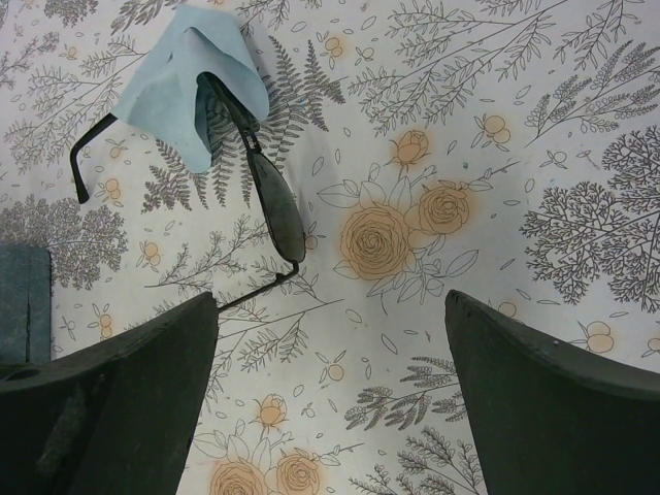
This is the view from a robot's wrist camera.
**Question:** What's the depth of point (x=284, y=345) in this frame, in cm? Reply in plain English.
**Answer:** Depth: 23.9 centimeters.

**Question:** distance from camera to point (x=409, y=18), in cm? Reply in plain English.
**Answer:** Estimated at 23.2 centimeters.

**Question:** As seen in the photo, which lies farther from the camera: point (x=59, y=427) or point (x=318, y=91)? Reply in plain English.
**Answer:** Point (x=318, y=91), by depth.

**Question:** Depth of point (x=483, y=150) from the viewer, in cm? Reply in plain English.
**Answer:** Close to 21.5 centimeters.

**Question:** How much farther from the camera is point (x=164, y=113) than point (x=489, y=149), in cm? Reply in plain English.
**Answer:** 3.7 centimeters, approximately.

**Question:** Point (x=409, y=18) is how far from point (x=164, y=113), in cm? Reply in plain English.
**Answer:** The distance is about 15.9 centimeters.

